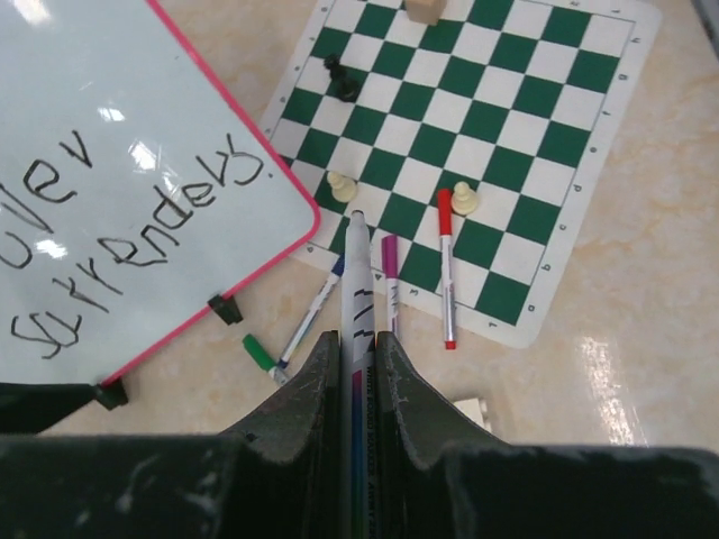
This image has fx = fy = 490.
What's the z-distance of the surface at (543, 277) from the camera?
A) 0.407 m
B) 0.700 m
A
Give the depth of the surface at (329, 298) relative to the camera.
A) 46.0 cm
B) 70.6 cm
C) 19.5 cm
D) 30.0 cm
A
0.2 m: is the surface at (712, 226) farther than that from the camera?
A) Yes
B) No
A
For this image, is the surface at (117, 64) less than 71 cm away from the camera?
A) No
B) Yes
B
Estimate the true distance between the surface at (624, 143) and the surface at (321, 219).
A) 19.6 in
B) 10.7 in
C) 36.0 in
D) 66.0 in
B
